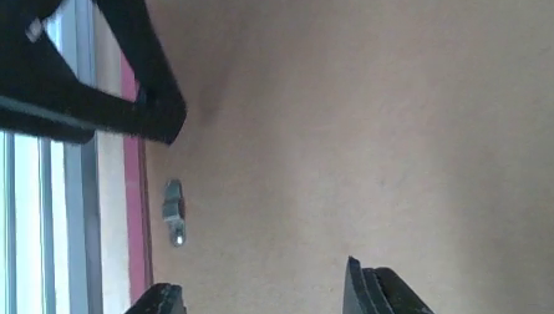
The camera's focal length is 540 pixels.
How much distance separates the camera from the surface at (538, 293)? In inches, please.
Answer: approx. 5.4 inches
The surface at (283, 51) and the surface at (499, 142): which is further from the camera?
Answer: the surface at (283, 51)
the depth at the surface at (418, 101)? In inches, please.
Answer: approx. 6.2 inches
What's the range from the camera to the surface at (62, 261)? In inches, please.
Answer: approx. 9.4 inches
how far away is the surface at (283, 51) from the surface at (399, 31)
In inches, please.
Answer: approx. 1.6 inches
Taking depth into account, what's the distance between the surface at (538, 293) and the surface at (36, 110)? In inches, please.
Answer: approx. 5.3 inches
